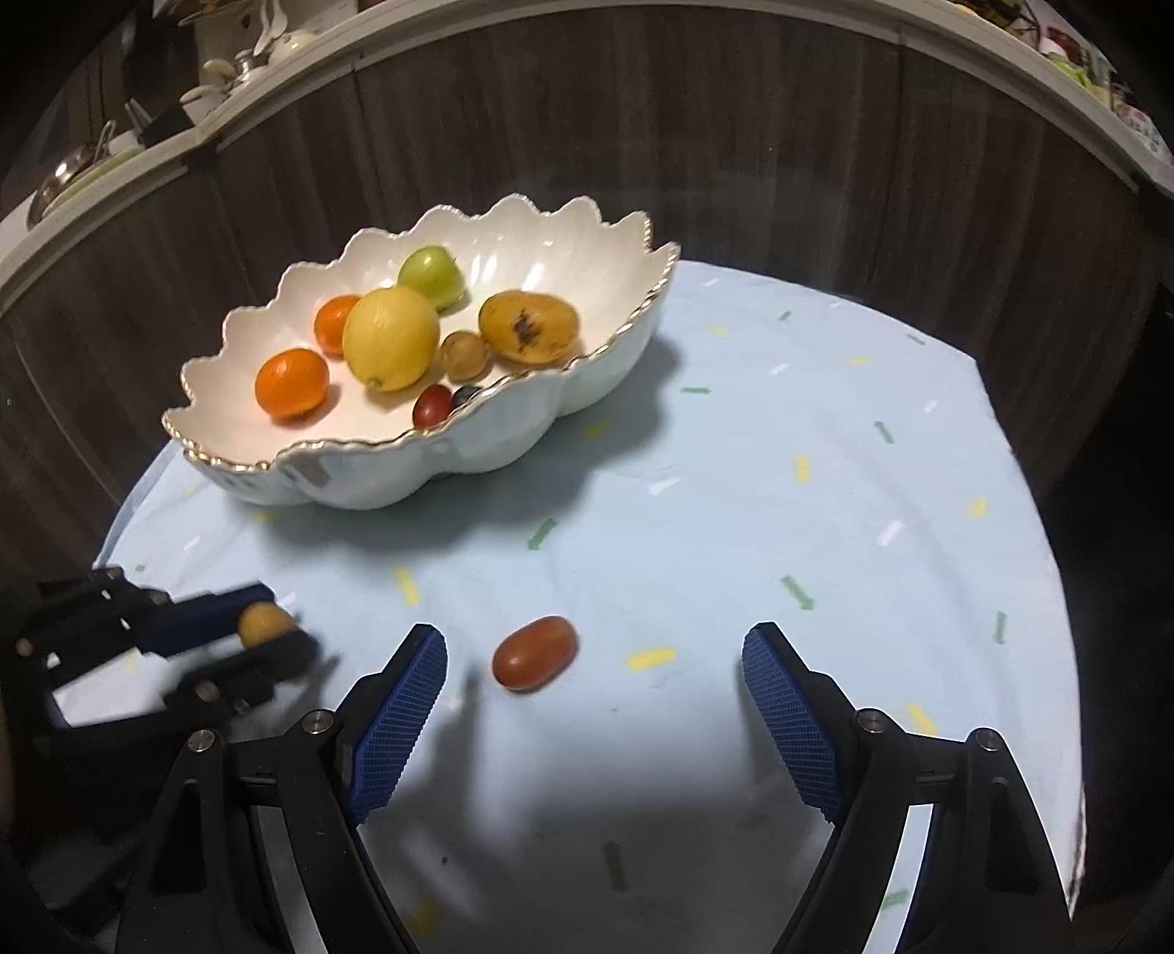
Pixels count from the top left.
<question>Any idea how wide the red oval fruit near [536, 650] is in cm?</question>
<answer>1.8 cm</answer>
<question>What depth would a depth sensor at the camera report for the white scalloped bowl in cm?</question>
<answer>11.8 cm</answer>
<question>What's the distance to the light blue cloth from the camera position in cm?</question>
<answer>19.8 cm</answer>
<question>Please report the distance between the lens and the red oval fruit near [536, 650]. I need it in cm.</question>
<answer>13.0 cm</answer>
